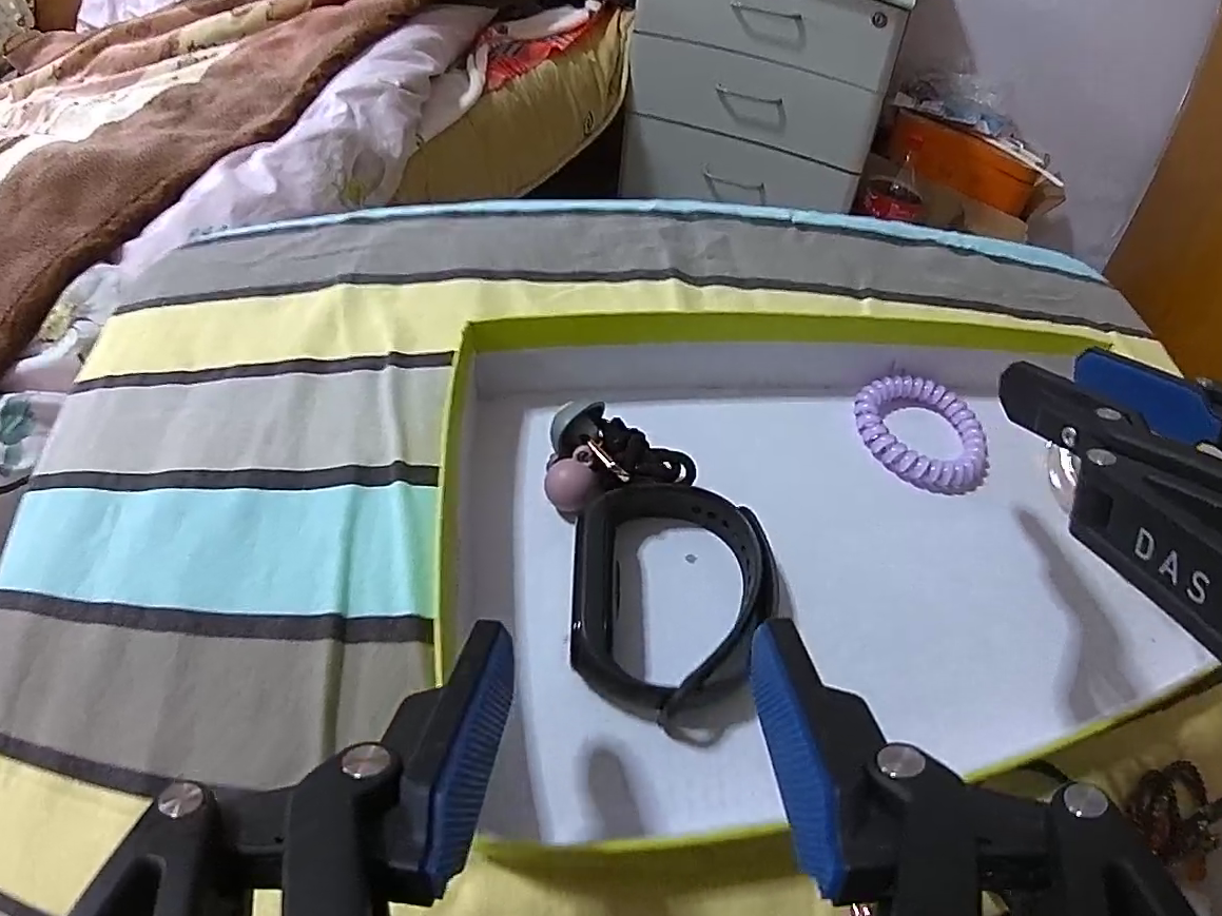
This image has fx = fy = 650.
**For my lab report, what is the width of the black wristband at [700, 507] (centimetres)? Leave out the unit.**
5.1

**Kindly provide the distance between the black wristband at [700, 507] and the pink ball at [571, 479]. [centimetres] Leave out the unit.**
3.7

